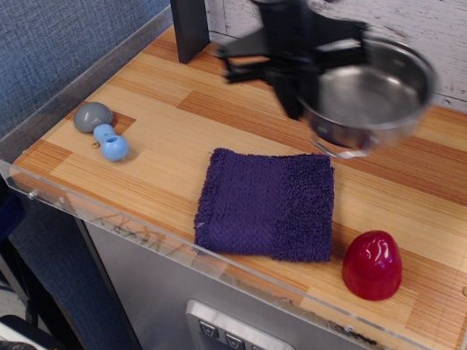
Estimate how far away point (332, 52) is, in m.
0.378
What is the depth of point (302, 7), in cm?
33.8
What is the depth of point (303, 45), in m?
0.359
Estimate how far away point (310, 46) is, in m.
0.360
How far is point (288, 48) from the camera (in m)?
0.360
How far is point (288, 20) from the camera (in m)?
0.344
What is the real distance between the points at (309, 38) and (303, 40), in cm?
0.4
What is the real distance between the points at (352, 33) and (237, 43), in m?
0.079
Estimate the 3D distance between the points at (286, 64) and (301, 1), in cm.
5.6
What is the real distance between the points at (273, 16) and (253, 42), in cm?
3.6
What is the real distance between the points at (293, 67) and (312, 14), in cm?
3.9
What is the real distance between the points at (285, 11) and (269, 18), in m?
0.011
